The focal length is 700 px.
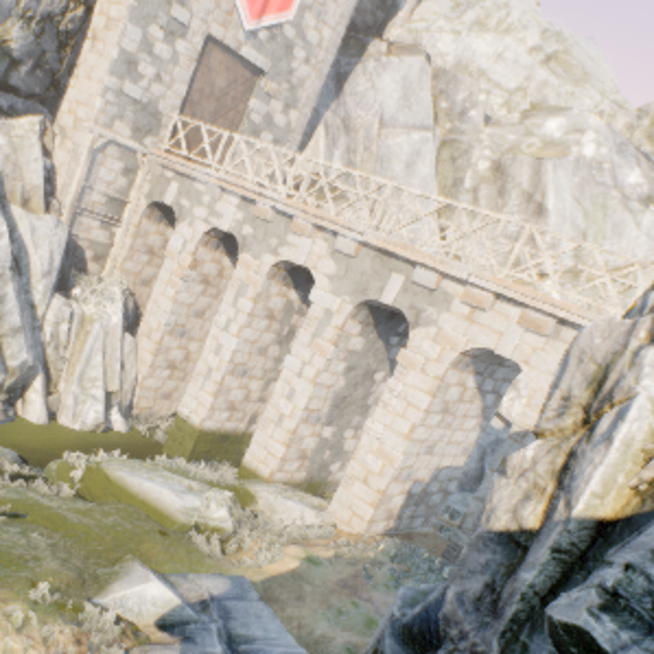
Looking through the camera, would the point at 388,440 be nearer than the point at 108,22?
Yes

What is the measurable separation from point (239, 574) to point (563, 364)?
841 cm

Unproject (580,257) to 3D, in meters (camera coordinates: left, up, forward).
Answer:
(-10.45, 2.71, 32.97)

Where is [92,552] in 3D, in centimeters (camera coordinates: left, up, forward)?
(434, -419, 1207)

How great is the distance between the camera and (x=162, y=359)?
22.2 meters

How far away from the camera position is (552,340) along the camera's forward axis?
15.4 metres

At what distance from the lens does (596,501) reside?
213 inches

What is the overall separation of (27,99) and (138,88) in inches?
137

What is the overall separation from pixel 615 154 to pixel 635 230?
378cm

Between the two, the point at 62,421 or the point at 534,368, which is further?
the point at 62,421

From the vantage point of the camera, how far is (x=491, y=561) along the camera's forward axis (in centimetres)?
628

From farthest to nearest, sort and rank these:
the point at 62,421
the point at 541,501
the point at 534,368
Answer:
the point at 62,421 → the point at 534,368 → the point at 541,501

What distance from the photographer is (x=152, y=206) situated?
911 inches

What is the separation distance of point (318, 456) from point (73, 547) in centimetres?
905

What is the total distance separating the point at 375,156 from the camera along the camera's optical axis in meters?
31.6

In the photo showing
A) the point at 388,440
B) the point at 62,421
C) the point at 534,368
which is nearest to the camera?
the point at 534,368

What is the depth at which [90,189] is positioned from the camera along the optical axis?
71.8ft

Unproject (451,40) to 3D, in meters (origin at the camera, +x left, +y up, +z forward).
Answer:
(-5.19, 12.65, 34.83)

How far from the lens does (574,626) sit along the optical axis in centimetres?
411

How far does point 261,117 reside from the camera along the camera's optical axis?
1040 inches

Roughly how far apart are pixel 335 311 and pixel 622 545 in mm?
13923

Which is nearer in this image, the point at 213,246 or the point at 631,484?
the point at 631,484

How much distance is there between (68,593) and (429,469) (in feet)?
34.3
